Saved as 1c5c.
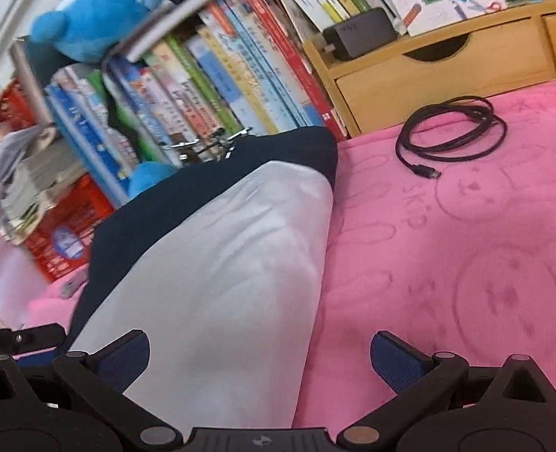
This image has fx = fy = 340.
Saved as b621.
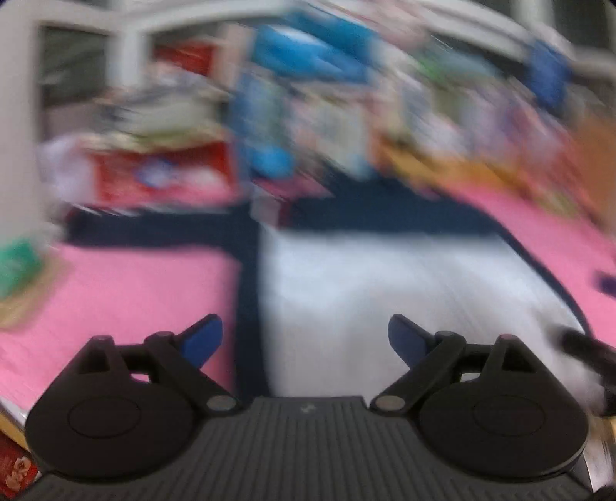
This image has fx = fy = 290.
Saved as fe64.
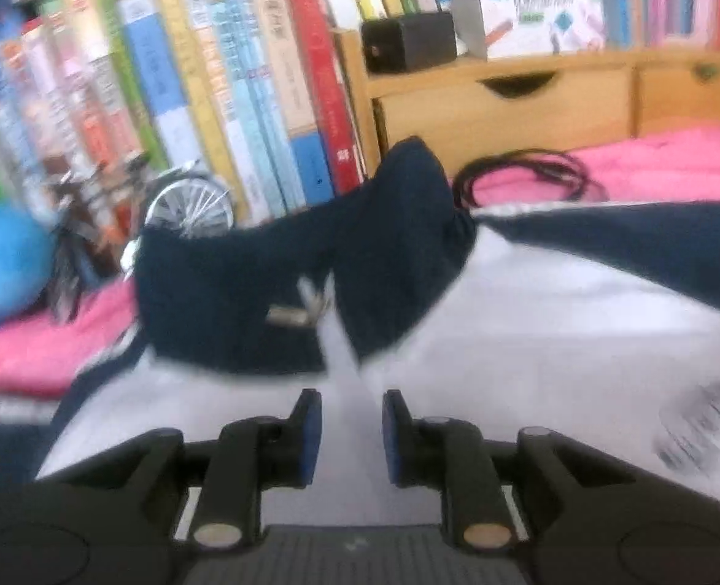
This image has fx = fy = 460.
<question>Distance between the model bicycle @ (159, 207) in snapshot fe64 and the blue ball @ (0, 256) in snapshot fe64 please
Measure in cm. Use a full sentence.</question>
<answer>Going straight from the model bicycle @ (159, 207) in snapshot fe64 to the blue ball @ (0, 256) in snapshot fe64 covers 11.6 cm.</answer>
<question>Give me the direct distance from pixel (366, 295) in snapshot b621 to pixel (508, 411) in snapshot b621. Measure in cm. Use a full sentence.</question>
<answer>From pixel (366, 295) in snapshot b621 to pixel (508, 411) in snapshot b621 it is 25.4 cm.</answer>
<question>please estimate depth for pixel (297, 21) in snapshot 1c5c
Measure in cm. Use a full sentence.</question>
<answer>The photo places pixel (297, 21) in snapshot 1c5c at a depth of 33.7 cm.</answer>
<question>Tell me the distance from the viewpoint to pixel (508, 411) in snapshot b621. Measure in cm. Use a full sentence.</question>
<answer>By my estimate, pixel (508, 411) in snapshot b621 is 4.8 cm from the camera.</answer>
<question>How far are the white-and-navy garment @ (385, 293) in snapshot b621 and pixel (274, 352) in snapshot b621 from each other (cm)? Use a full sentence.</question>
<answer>The vector from the white-and-navy garment @ (385, 293) in snapshot b621 to pixel (274, 352) in snapshot b621 has a length of 13.8 cm.</answer>
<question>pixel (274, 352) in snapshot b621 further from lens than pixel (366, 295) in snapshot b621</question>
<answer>No</answer>
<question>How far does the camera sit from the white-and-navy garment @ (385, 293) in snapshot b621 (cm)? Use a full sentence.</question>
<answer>The camera's distance to the white-and-navy garment @ (385, 293) in snapshot b621 comes out to 30.4 cm.</answer>
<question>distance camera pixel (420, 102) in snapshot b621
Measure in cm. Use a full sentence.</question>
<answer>By my estimate, pixel (420, 102) in snapshot b621 is 64.3 cm from the camera.</answer>
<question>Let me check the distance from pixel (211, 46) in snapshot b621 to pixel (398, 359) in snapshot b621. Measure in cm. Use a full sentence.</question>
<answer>Pixel (211, 46) in snapshot b621 and pixel (398, 359) in snapshot b621 sit about 66.7 cm from each other.</answer>
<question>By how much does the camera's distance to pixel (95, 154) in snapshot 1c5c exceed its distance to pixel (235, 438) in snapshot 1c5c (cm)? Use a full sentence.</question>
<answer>The camera's distance to pixel (95, 154) in snapshot 1c5c is greater than its distance to pixel (235, 438) in snapshot 1c5c by 40.4 cm.</answer>
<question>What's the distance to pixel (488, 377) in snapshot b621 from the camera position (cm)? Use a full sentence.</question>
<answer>The depth at pixel (488, 377) in snapshot b621 is 6.3 cm.</answer>
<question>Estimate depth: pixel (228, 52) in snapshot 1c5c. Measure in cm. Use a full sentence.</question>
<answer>The distance from the camera to pixel (228, 52) in snapshot 1c5c is 37.5 cm.</answer>
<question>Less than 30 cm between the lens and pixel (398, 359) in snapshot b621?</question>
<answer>Yes</answer>
